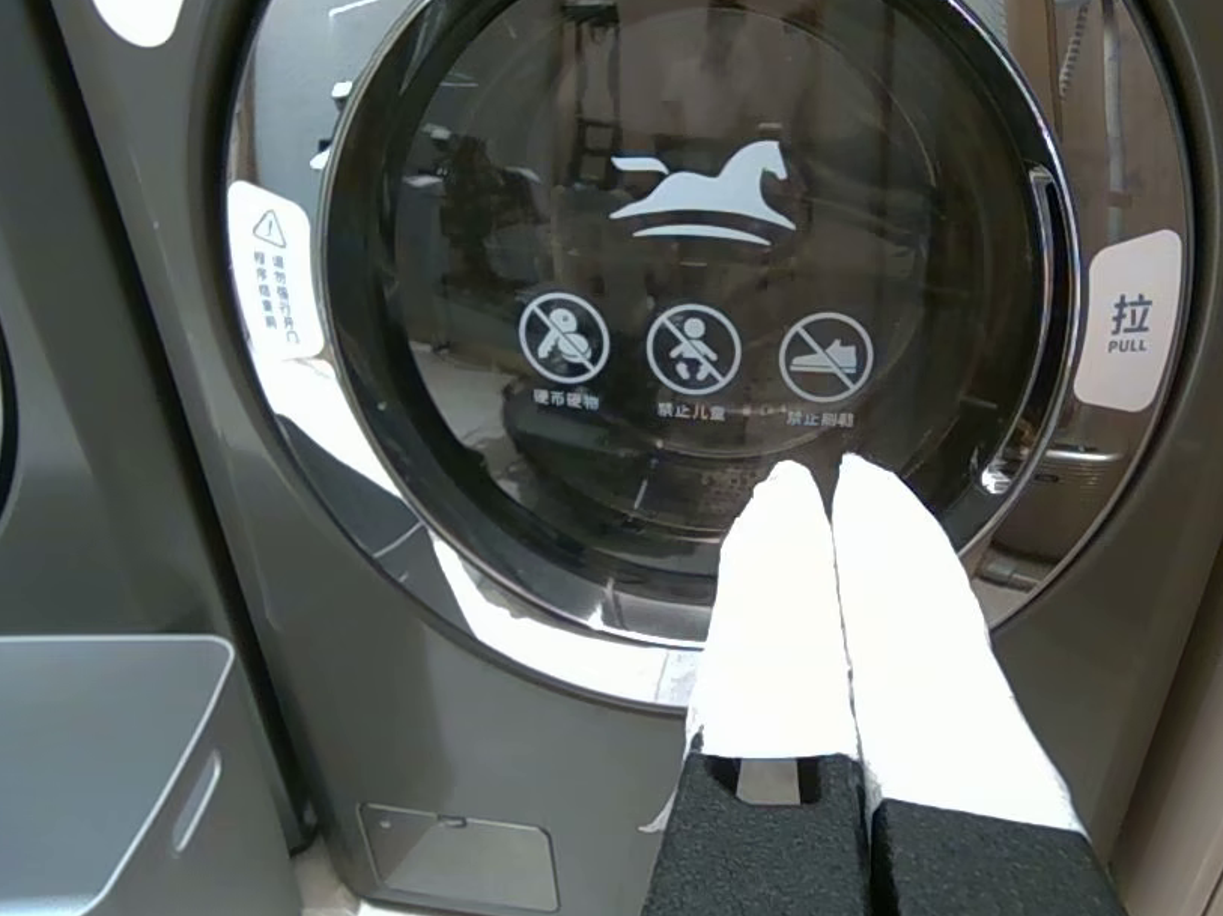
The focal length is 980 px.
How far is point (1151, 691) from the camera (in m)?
0.687
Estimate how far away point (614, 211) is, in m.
0.523
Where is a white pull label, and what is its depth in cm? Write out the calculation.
Pixel: (1141, 265)
Endpoints: (1118, 410), (1141, 237)
Span in pixels = √((1141 - 1118)² + (410 - 237)²) = 175 px
Real span ≈ 9.4 cm
Distance = focal length · real span / span in pixels = 980 · 9.4 / 175 = 52.6 cm
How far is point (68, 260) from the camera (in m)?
0.601
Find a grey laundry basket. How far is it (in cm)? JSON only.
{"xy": [38, 882], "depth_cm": 86.2}
